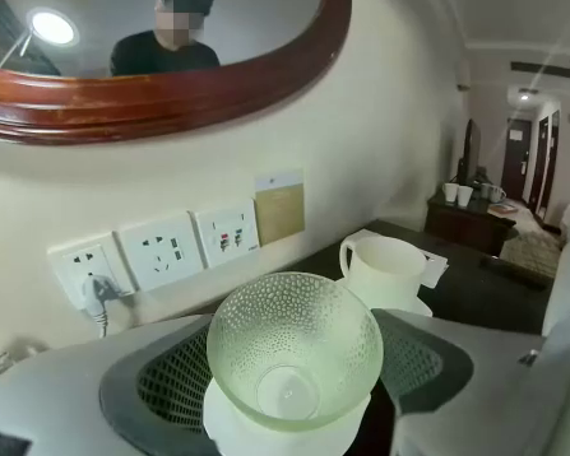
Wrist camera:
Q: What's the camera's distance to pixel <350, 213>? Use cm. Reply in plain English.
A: Pixel <350, 213> appears at a camera distance of 46.2 centimeters.
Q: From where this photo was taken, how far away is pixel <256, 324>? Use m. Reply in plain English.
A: The range from the camera to pixel <256, 324> is 0.091 meters.
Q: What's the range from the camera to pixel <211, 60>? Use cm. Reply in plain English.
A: Measured from the camera, pixel <211, 60> is 18.0 centimeters away.
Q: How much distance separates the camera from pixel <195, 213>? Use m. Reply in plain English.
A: Pixel <195, 213> is at a depth of 0.242 meters.
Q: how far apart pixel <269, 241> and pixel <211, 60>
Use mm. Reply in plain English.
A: The distance from pixel <269, 241> to pixel <211, 60> is 281 millimeters.
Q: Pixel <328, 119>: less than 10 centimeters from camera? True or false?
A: false
